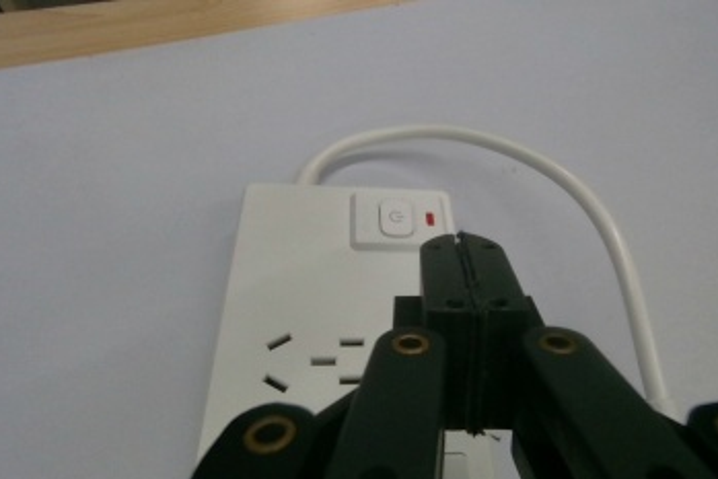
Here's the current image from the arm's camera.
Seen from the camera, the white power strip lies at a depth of 17 cm.
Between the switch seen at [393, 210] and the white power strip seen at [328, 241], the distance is 3 cm.
